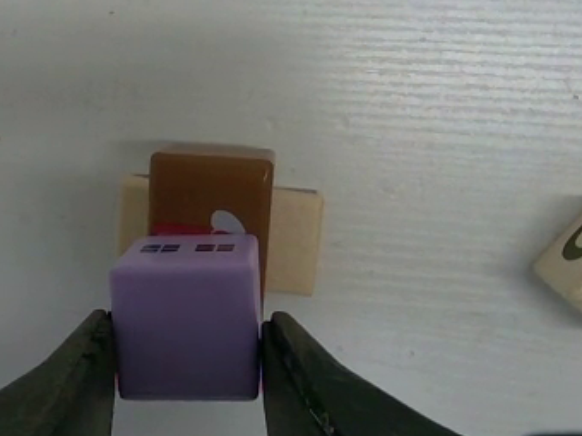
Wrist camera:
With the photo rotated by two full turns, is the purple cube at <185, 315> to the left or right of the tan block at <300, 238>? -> left
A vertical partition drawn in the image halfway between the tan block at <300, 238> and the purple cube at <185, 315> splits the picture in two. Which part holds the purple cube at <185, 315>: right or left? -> left
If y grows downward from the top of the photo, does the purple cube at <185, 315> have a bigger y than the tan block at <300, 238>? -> yes
